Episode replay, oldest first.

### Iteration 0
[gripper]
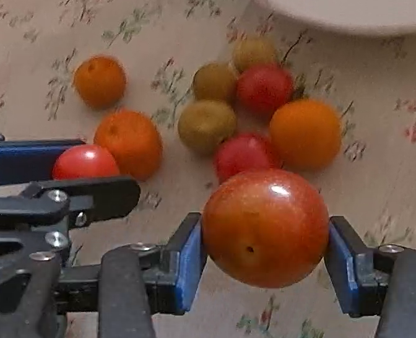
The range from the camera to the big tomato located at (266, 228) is 12cm.
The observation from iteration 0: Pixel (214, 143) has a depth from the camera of 23cm.
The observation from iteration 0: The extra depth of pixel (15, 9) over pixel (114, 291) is 28cm.

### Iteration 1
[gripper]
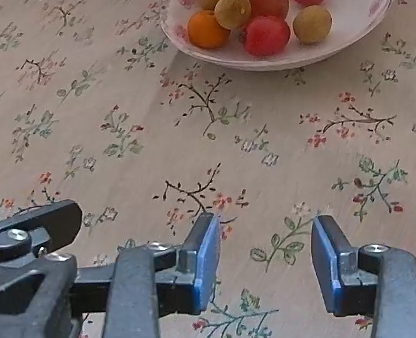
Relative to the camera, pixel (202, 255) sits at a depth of 11cm.
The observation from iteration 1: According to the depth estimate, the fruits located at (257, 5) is 32cm from the camera.
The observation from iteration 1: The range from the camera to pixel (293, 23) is 34cm.
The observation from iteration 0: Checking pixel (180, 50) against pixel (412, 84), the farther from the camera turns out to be pixel (180, 50).
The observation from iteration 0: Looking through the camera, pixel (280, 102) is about 22cm away.
